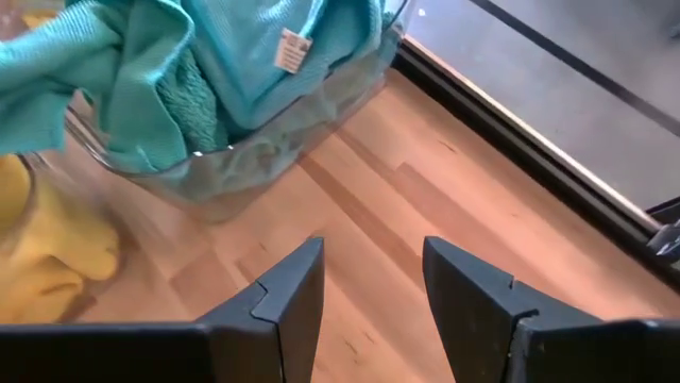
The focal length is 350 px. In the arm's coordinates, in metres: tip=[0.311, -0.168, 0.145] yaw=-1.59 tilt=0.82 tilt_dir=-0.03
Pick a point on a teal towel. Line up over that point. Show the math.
Teal towel: at (109, 51)
Where the gripper would land: (359, 313)
Error right in the picture ~ -0.140 m
Error up in the picture ~ 0.120 m
Picture right, in the arm's axes = (cos(yaw), sin(yaw)) = (cos(-1.59), sin(-1.59)) = (-0.019, -1.000)
Picture up, in the arm's axes = (-sin(yaw), cos(yaw)) = (1.000, -0.019)
Move = error right * picture right + error up * picture up = -0.140 * (-0.019, -1.000) + 0.120 * (1.000, -0.019) = (0.123, 0.138) m
Goal = tip + move = (0.311, -0.168) + (0.123, 0.138) = (0.434, -0.030) m
Distance to move = sqrt(0.123**2 + 0.138**2) = 0.185 m
Lined up before the move (within 0.02 m)? 0.185 >= 0.02, so no
